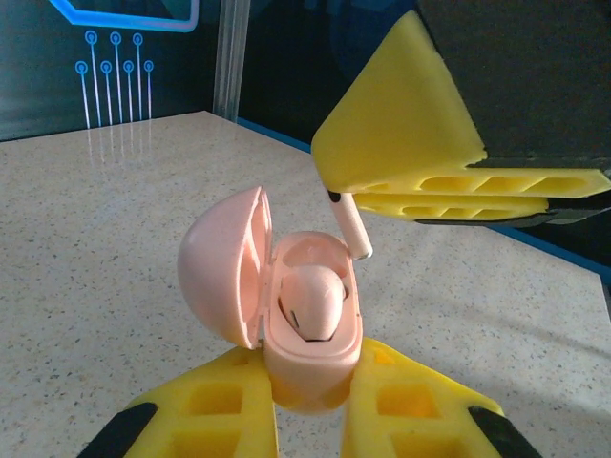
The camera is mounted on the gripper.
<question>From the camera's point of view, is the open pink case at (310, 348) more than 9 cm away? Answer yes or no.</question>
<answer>no</answer>
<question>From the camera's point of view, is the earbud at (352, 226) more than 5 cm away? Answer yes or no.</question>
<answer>yes</answer>
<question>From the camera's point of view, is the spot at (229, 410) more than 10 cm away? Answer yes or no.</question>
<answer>no</answer>
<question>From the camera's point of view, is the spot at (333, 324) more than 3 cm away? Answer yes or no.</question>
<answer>yes</answer>
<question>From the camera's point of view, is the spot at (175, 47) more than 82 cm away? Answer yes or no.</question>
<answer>no</answer>
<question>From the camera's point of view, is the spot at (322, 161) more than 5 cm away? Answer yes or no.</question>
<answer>yes</answer>
